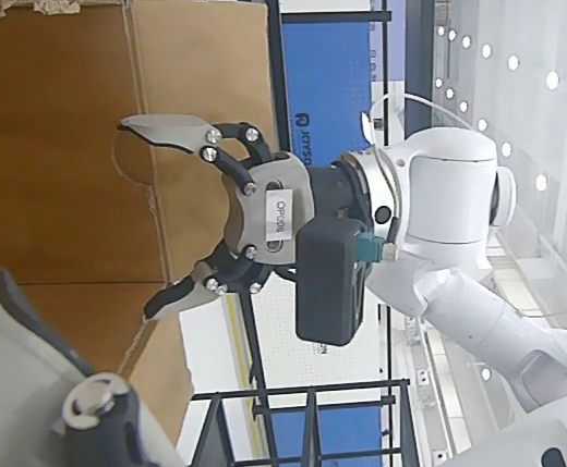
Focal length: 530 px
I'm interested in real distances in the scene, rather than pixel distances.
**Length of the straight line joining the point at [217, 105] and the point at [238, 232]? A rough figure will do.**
0.13 m.

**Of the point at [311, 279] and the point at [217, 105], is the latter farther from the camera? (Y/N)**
Y.

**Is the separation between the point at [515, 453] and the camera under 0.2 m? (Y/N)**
N.

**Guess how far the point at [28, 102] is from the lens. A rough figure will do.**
0.43 m.

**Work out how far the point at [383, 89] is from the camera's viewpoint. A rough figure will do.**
3.13 m.

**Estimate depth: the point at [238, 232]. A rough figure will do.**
0.36 m.

